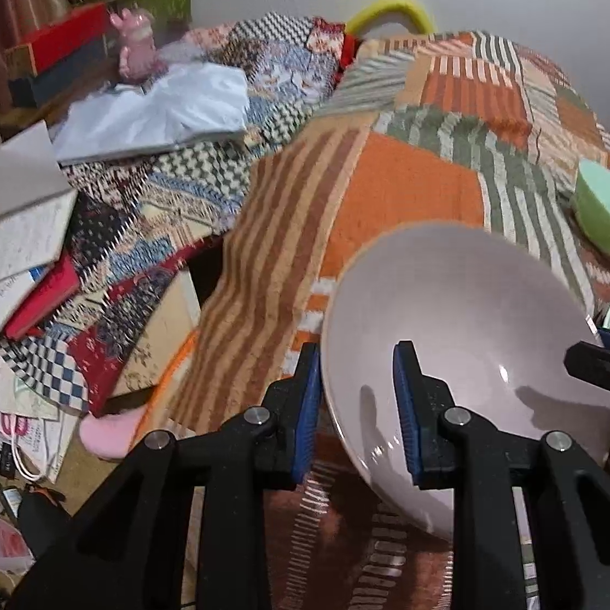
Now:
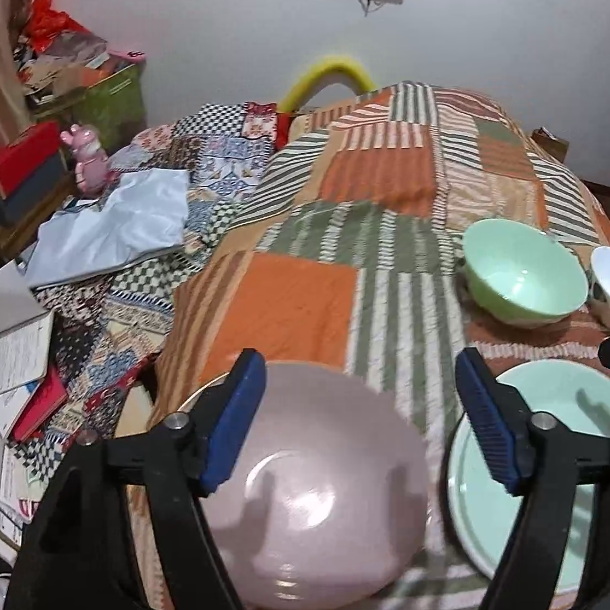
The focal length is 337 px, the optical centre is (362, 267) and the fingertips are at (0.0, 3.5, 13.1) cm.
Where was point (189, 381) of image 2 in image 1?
[306, 249]
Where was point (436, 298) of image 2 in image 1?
[549, 219]
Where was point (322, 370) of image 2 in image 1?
[497, 241]
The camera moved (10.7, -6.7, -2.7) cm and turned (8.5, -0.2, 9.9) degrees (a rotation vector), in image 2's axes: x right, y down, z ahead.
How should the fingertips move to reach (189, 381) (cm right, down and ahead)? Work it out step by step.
In image 1: (306, 249)
Lens distortion: too large to triangulate
Estimated depth ≈ 23.5 cm
Right of the camera ≈ -13.9 cm
Down from the camera ≈ 9.2 cm
Offset = (right, down, depth) − fingertips = (-13.9, 9.2, 23.5) − (0.0, 3.5, 13.1) = (-13.9, 5.7, 10.4) cm
Between the fingers? no
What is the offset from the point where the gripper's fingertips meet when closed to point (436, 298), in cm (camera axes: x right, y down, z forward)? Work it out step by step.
In image 1: (549, 219)
Lens distortion: too large to triangulate
Estimated depth ≈ 32.8 cm
Right of the camera ≈ 7.4 cm
Down from the camera ≈ 3.1 cm
Offset = (right, down, depth) − fingertips = (7.4, 3.1, 32.8) − (0.0, 3.5, 13.1) = (7.4, -0.4, 19.7) cm
Between the fingers? no
